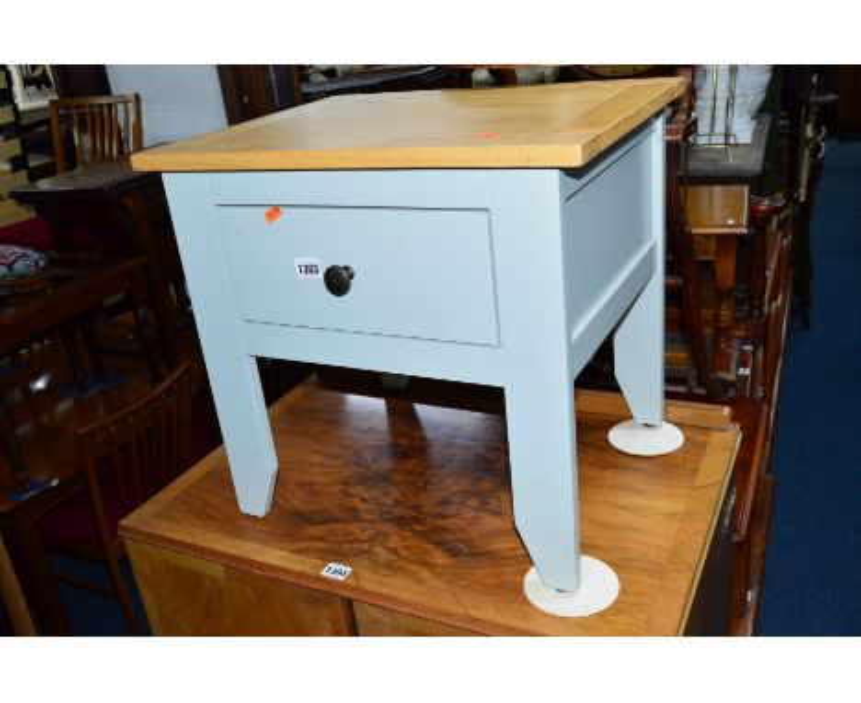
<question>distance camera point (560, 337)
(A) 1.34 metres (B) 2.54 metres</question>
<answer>(A) 1.34 metres</answer>
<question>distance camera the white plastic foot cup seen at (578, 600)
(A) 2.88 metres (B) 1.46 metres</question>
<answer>(B) 1.46 metres</answer>
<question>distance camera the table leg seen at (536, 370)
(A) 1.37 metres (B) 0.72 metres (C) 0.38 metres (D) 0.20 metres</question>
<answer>(A) 1.37 metres</answer>
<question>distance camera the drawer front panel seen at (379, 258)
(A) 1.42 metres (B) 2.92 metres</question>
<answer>(A) 1.42 metres</answer>
